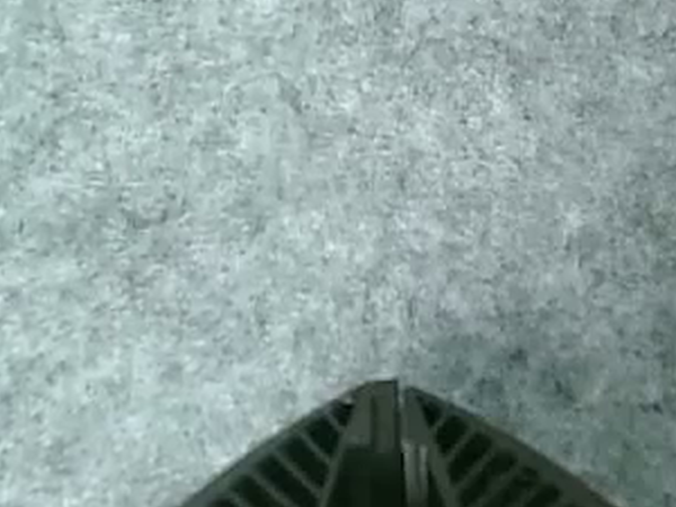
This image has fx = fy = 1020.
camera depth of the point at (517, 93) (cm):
16.9
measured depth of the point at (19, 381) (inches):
6.5
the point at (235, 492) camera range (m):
0.110
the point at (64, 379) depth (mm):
165
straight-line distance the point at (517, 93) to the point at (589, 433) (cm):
5.8
